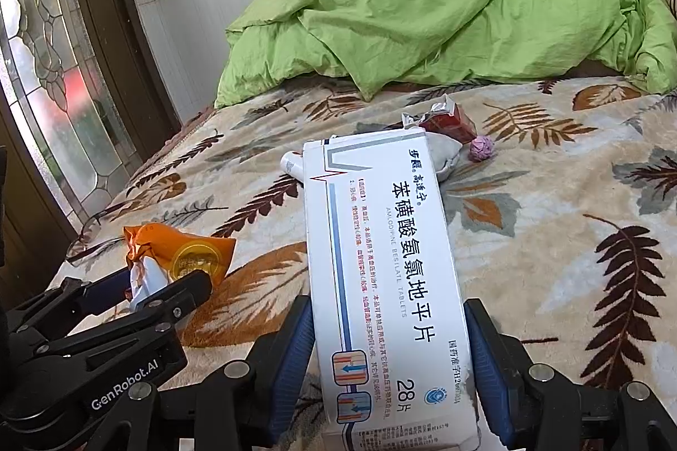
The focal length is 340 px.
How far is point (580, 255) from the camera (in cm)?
23.9
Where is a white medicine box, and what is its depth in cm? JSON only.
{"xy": [393, 292], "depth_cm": 11.1}
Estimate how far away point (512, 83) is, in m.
0.571
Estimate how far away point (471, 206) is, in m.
0.323
